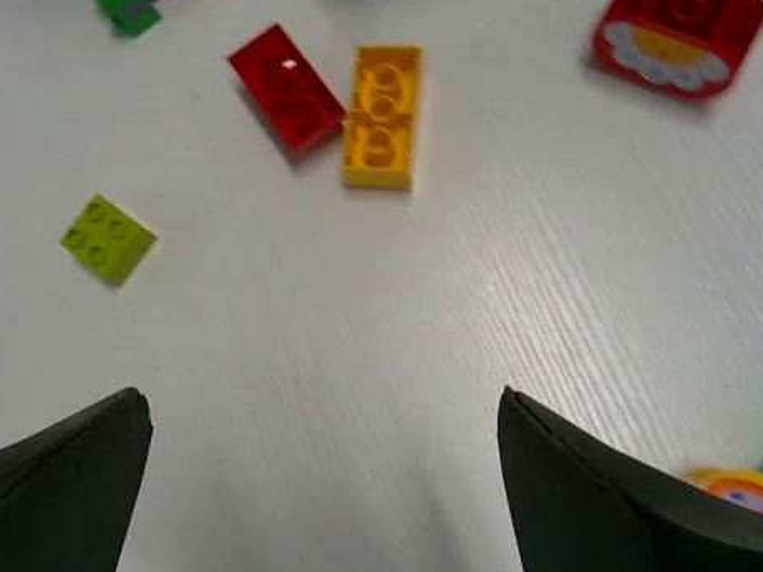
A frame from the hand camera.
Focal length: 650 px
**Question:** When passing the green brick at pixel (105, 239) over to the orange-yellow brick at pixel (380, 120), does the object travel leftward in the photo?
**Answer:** no

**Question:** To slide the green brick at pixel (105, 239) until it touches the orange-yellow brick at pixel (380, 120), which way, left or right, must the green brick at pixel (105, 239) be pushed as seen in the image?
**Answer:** right

